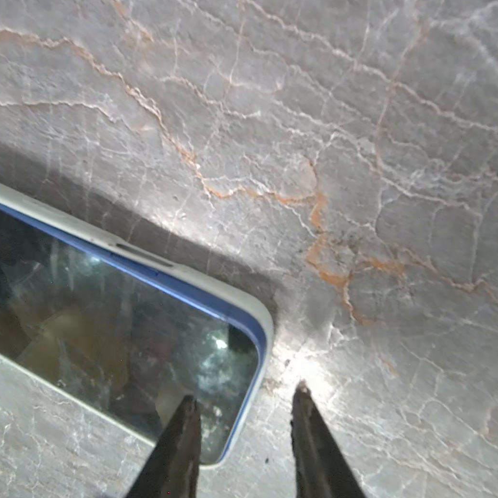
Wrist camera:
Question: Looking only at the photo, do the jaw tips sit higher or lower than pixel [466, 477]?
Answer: Higher.

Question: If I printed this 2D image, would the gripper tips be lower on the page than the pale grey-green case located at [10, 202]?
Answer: Yes.

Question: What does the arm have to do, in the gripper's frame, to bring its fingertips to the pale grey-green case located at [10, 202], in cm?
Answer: 8.4cm left / 4.2cm up / 5.0cm forward.

